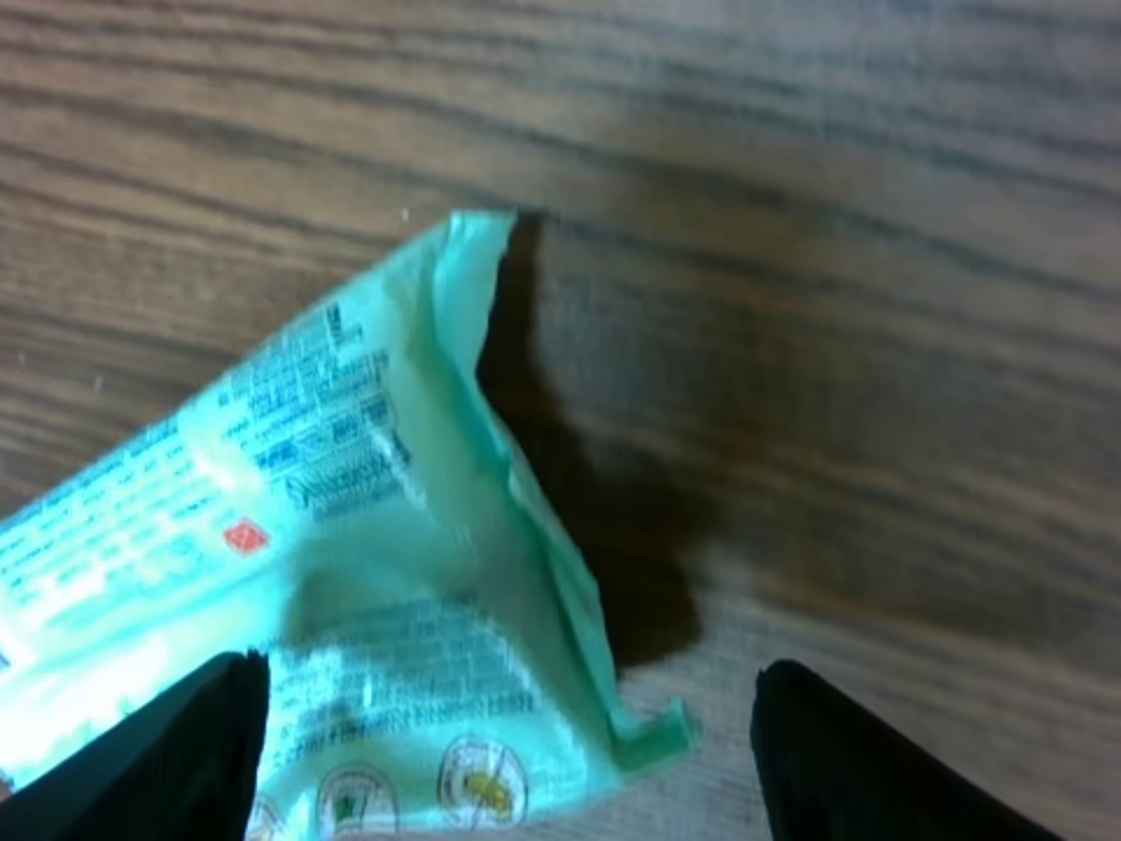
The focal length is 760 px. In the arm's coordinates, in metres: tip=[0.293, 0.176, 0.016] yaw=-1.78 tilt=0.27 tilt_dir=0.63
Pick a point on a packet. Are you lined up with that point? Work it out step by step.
Packet: at (316, 524)
Going straight down, the gripper lands at: (521, 671)
Gap right in the image: about -0.028 m
Gap up in the image: about 0.018 m
Image right, in the arm's axes = (cos(yaw), sin(yaw)) = (cos(-1.78), sin(-1.78)) = (-0.208, -0.978)
Image up, in the arm's axes = (-sin(yaw), cos(yaw)) = (0.978, -0.208)
Move = gap right * image right + gap up * image up = -0.028 * (-0.208, -0.978) + 0.018 * (0.978, -0.208) = (0.023, 0.024) m
New position = tip + move = (0.293, 0.176) + (0.023, 0.024) = (0.316, 0.200) m
Length of the move = sqrt(0.023^2 + 0.024^2) = 0.033 m
Lined up (within 0.02 m)? 0.033 >= 0.02, so no
